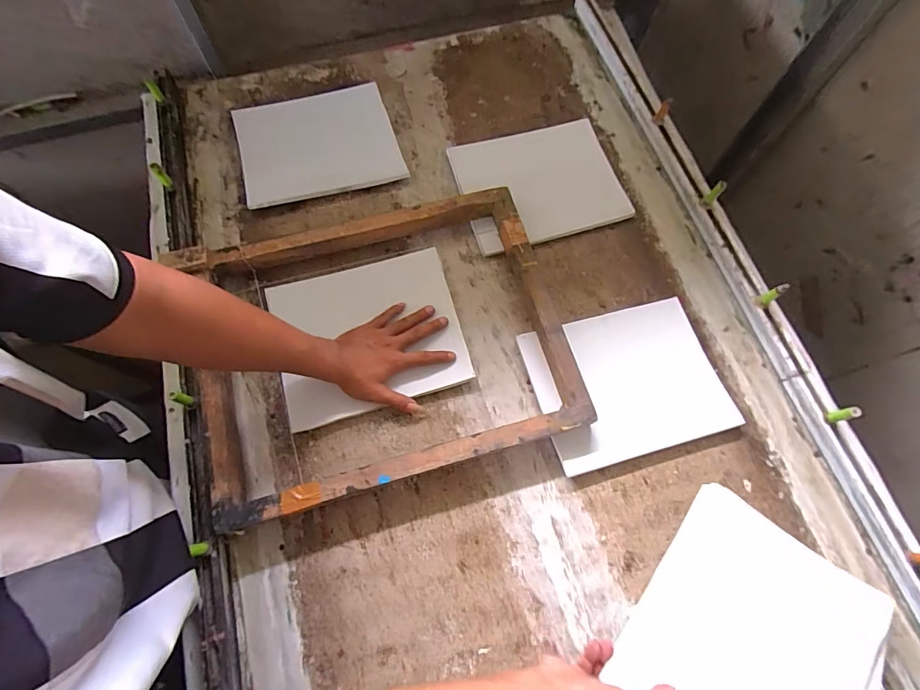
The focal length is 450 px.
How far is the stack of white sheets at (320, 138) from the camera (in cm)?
79.9
